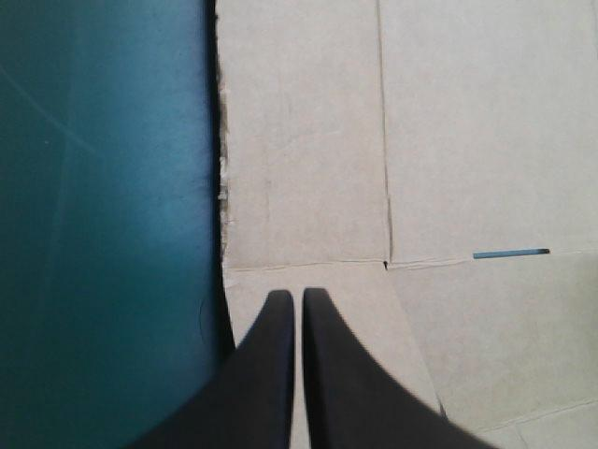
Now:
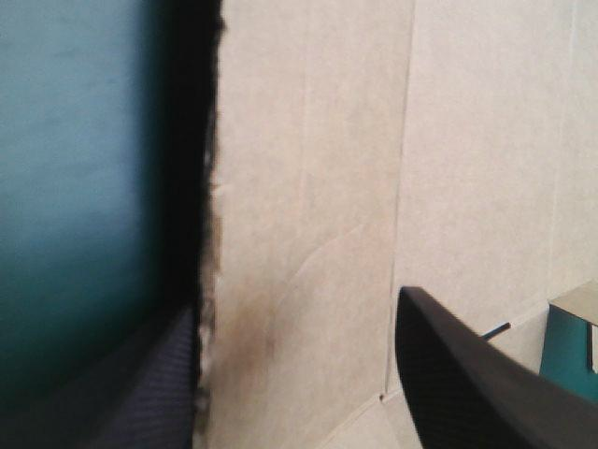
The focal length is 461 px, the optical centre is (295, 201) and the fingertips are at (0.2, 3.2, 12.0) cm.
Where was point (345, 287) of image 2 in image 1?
[330, 167]
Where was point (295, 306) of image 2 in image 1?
[286, 167]
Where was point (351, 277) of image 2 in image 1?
[335, 163]
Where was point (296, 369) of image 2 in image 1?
[291, 205]
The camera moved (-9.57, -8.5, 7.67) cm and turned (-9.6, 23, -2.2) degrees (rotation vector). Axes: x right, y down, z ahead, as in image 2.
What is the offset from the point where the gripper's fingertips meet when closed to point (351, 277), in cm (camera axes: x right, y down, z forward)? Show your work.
In image 1: (335, 163)
Lens distortion: small
Corrected for the turn = (335, 163) rotated by (9.6, -23, 2.2) degrees = (146, 76)
Disparity in x = 146 − 351 = -205 px
Pixels from centre = 146 − 295 = -149 px
Depth = (focal length × move right − pixels from centre × move ahead) / disparity = (461 × (-9.57) − (-149) × 7.67) / (-205) = (-4411.77 − (-1142.83)) / (-205) = -3268.94 / (-205) = 15.9 cm
Right of the camera = (x − centre x) × depth / focal length = (351 − 295) × 15.9 / 461 = 1.9 cm
Down from the camera = (y − centre y) × depth / focal length = (277 − 201) × 15.9 / 461 = 2.6 cm
From the fingertips = (right, down, depth) − fingertips = (1.9, 2.6, 15.9) − (0.2, 3.2, 12.0) = (1.7, -0.6, 3.9) cm
Would closing now pinch that exact spot? no
